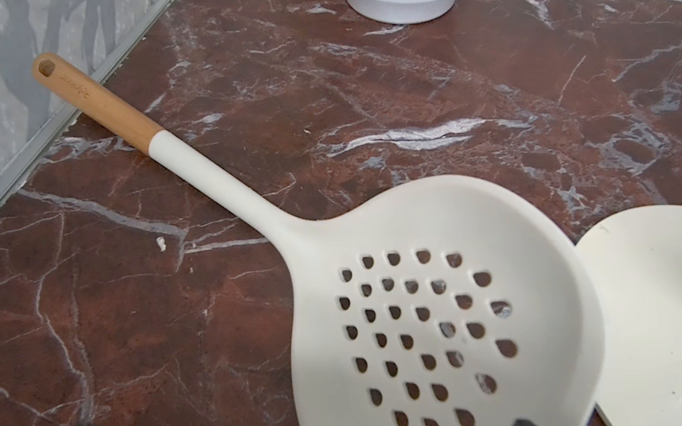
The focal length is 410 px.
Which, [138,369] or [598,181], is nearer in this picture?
[138,369]

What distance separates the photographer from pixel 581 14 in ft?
1.103

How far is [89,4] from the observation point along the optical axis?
0.350m

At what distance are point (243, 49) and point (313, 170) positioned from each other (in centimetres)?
12.7

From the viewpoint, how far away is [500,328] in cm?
14.2

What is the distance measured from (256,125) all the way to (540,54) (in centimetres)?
20.5

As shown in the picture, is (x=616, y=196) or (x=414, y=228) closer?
(x=414, y=228)

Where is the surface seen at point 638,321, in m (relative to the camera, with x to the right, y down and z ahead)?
(0.122, 0.042, 0.185)

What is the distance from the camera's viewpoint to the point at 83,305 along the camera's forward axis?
183 mm

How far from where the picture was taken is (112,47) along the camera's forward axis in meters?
0.383

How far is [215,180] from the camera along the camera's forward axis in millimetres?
215

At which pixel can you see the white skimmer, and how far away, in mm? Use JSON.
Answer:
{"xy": [365, 238], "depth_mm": 183}

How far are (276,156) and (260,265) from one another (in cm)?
6.9

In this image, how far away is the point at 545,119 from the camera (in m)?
0.265

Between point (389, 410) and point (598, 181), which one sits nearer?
point (389, 410)

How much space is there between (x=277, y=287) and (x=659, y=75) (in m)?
0.285

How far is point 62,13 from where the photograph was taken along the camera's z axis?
32.4 cm

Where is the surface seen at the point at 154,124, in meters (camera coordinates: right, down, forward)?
(-0.110, -0.048, 0.232)
